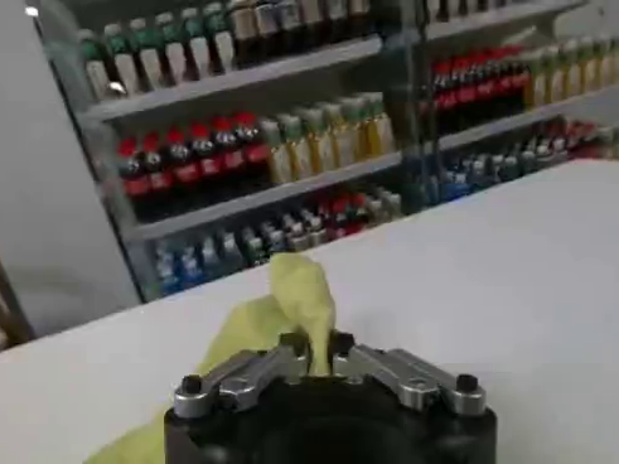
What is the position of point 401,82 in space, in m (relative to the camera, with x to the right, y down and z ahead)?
(0.279, -0.456, 1.288)

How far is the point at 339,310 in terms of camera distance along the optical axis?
43.0 centimetres

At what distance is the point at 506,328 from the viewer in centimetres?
34.8

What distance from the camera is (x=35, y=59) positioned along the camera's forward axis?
148.4 centimetres

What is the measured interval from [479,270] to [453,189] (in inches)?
44.30

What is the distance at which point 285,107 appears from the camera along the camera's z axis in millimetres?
1597

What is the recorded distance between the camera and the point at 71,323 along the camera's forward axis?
1.77 m

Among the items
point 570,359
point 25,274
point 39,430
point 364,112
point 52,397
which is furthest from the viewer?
point 25,274

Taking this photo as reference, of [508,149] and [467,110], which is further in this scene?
[508,149]

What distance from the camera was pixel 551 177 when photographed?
0.66m

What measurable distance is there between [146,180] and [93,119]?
0.21 meters

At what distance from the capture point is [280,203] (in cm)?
152.9

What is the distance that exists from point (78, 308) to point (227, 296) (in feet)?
5.13

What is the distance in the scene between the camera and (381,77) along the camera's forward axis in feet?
4.53

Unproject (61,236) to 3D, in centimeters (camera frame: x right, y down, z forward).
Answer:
(-102.5, 1.8, 166.2)

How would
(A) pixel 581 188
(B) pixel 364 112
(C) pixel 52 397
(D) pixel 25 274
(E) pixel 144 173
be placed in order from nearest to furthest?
(C) pixel 52 397 < (A) pixel 581 188 < (E) pixel 144 173 < (B) pixel 364 112 < (D) pixel 25 274

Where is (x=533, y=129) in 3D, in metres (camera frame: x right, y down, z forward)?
(0.934, -0.428, 1.774)

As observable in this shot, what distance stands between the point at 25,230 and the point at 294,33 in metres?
1.30

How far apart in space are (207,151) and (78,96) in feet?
1.18

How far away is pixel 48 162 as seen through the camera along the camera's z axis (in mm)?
1578

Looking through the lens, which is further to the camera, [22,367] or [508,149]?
[508,149]

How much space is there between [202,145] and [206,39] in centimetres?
29.7

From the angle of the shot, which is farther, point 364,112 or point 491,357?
point 364,112
